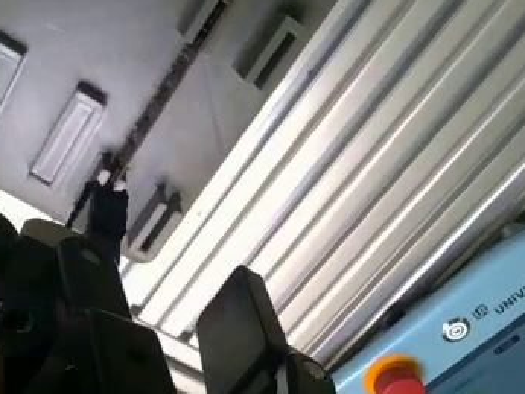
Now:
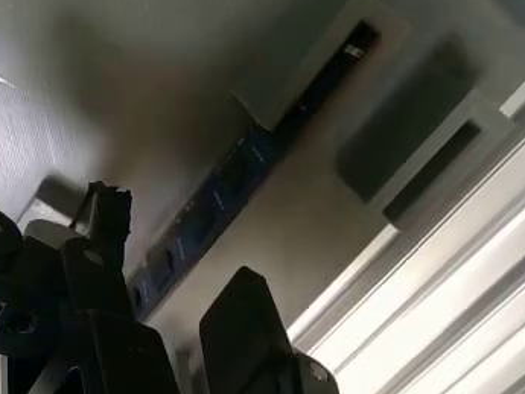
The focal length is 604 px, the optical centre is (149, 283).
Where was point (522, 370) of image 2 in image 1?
[368, 190]
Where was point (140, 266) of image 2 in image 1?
[134, 129]
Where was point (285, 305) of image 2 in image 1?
[216, 149]
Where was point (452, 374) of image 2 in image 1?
[326, 195]
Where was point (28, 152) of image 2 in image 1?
[71, 66]
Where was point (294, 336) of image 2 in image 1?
[226, 173]
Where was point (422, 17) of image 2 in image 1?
out of view
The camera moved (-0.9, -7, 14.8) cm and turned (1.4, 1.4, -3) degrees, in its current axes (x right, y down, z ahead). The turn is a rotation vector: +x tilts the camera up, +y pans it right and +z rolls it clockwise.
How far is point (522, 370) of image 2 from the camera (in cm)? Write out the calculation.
Match in image 1: (368, 190)
Lens distortion: small
With the camera's turn undone = (368, 190) rotated by (-1.4, -1.4, 3) degrees = (355, 217)
Shift in x = 355 - 522 = -167 px
Pixels from centre = 355 - 149 = 206 px
Depth = (focal length * move right - pixels from centre * move ahead) / shift = (604 * (-0.9) - 206 * 14.8) / (-167) = (-543.6 - 3048.8) / (-167) = -3592.4 / (-167) = 21.5 cm
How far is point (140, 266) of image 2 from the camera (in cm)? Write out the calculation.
Match in image 1: (134, 129)
Lens distortion: small
With the camera's turn undone = (134, 129) rotated by (-1.4, -1.4, 3) degrees = (127, 144)
Shift in y = 144 - 266 = -122 px
Pixels from centre = 144 - 283 = -139 px
Depth = (focal length * move down - pixels from centre * move ahead) / shift = (604 * (-7) - (-139) * 14.8) / (-122) = (-4228 - (-2057.2)) / (-122) = -2170.8 / (-122) = 17.8 cm
